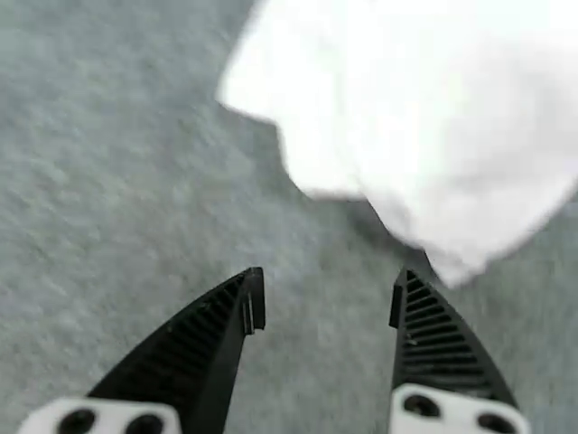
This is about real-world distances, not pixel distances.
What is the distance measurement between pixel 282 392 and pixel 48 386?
4.93 inches

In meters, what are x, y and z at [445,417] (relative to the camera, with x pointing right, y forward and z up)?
(0.029, 0.072, -0.035)

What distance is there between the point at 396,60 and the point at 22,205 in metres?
0.170

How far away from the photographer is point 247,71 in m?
0.162

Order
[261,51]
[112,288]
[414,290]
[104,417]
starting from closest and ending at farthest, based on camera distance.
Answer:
[104,417]
[414,290]
[261,51]
[112,288]

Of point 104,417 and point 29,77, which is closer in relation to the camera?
point 104,417

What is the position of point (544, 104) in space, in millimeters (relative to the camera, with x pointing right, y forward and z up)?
(105, 163, 44)

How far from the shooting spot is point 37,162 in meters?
0.174

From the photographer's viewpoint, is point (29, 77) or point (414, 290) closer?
point (414, 290)

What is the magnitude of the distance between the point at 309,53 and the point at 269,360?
0.495 ft

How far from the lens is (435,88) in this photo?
0.163 meters

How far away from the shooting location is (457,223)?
180 millimetres

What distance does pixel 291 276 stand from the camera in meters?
0.197

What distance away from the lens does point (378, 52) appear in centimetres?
15.8

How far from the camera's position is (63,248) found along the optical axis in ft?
0.617

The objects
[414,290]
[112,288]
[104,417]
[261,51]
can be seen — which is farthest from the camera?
[112,288]

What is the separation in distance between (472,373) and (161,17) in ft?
0.503

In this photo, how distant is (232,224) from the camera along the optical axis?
0.611 feet

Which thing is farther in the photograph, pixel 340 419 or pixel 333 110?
pixel 340 419

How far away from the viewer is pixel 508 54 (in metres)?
0.158

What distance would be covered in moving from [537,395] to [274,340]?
0.506 feet

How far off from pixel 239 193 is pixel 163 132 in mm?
41

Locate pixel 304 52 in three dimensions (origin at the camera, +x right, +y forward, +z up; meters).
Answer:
(0.010, 0.159, 0.062)
